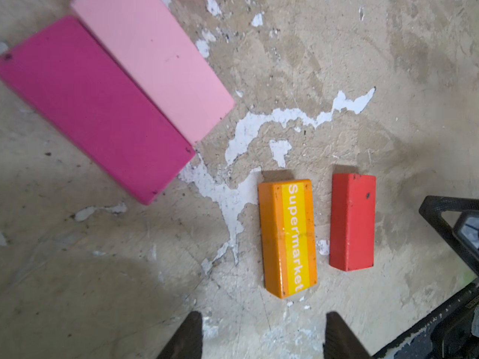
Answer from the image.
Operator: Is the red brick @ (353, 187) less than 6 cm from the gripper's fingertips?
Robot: No.
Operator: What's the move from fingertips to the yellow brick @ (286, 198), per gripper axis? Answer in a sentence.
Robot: Move the gripper 1.4 cm right, 2.2 cm up and 5.6 cm forward.
